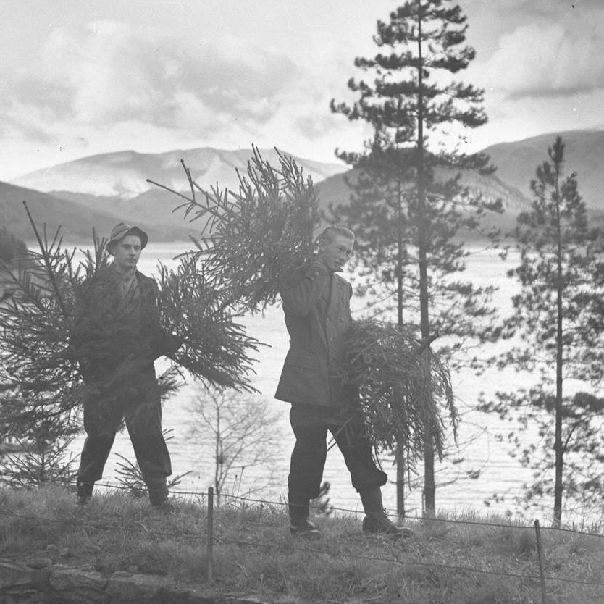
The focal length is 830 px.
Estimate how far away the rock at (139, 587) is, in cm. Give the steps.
Opposite edges: (104, 589), (162, 589)
True span ~ 32.9 cm
Span in the image = 162 - 104 = 58 px
Depth = focal length * true span / span in the image = 830 * 32.9 / 58 = 470.8 cm
